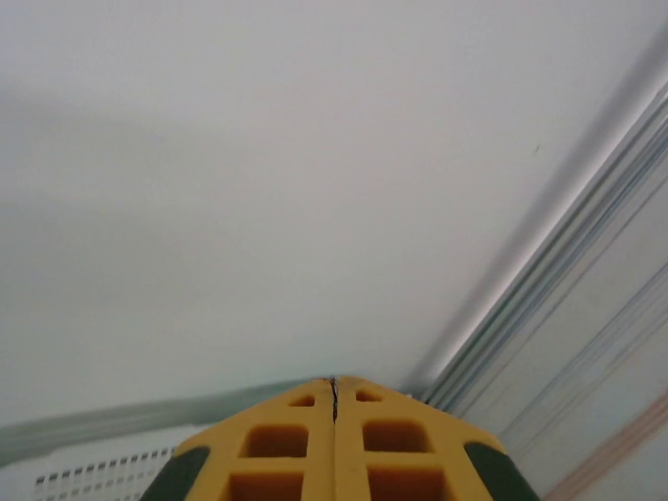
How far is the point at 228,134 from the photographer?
35.9cm

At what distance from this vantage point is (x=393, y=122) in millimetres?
441

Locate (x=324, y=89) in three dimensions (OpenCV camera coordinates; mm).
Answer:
(-9, -150, 379)

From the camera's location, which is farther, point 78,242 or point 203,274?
point 203,274

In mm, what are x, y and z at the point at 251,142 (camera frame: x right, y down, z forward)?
(-76, -99, 374)

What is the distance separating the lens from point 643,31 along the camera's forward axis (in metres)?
0.555

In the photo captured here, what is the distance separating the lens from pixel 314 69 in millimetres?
363

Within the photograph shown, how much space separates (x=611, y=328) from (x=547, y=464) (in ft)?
0.851

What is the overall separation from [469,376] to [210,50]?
728 millimetres

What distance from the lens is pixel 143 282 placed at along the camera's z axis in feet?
1.345

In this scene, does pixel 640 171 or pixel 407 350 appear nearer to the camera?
pixel 640 171

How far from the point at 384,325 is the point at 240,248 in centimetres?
34.2

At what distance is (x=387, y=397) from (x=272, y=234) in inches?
14.94

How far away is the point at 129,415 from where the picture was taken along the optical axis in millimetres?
527

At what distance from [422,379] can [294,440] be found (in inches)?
34.44

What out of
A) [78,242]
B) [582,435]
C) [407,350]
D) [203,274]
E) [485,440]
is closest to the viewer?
[485,440]

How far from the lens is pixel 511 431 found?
2.426 feet

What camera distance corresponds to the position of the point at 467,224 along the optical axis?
24.71 inches

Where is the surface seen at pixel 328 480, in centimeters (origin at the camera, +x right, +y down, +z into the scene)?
(-0.1, 3.5, 6.3)

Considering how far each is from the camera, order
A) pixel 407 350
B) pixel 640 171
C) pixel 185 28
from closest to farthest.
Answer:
pixel 185 28 → pixel 640 171 → pixel 407 350

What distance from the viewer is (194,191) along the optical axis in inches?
14.77

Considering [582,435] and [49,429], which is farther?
[582,435]

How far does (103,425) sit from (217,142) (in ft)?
1.329
